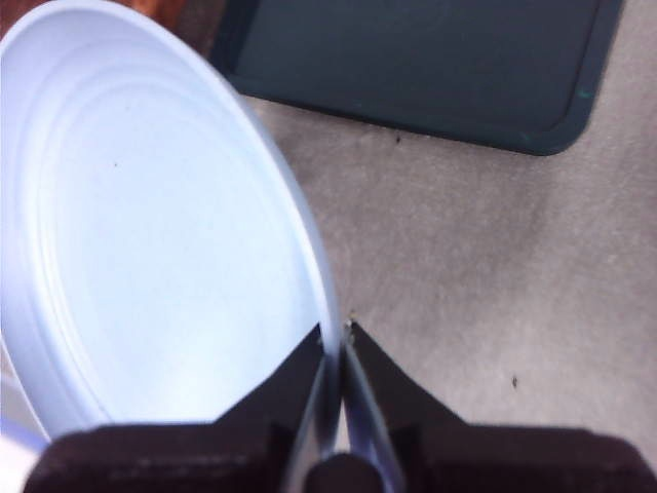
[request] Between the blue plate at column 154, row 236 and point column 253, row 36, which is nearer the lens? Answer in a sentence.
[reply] Between point column 253, row 36 and the blue plate at column 154, row 236, the lens is nearest to the blue plate at column 154, row 236.
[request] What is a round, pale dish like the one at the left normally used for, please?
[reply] Holding or serving food
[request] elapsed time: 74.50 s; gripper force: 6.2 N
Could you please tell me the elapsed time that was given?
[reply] 74.50 s
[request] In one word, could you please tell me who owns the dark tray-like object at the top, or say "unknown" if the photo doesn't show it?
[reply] Unknown
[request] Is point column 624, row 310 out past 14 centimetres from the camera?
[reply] Yep
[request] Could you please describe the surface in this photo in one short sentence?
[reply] It is a greyish-brown surface with a few small dark specks on it.
